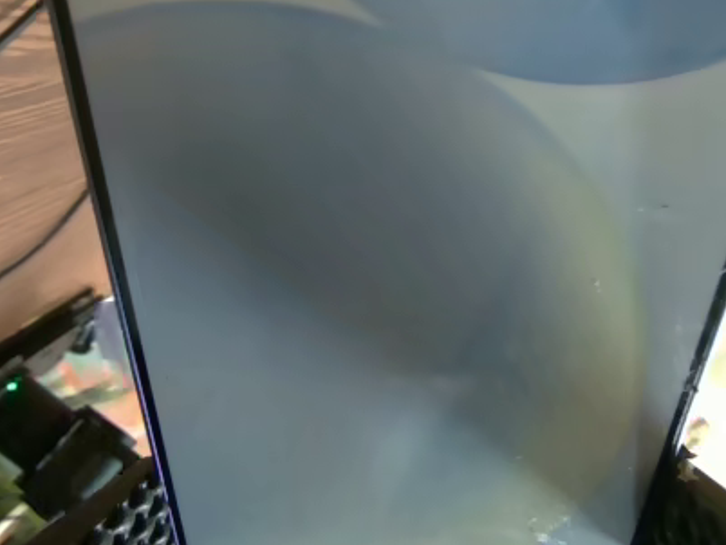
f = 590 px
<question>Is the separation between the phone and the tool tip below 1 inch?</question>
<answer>No.</answer>
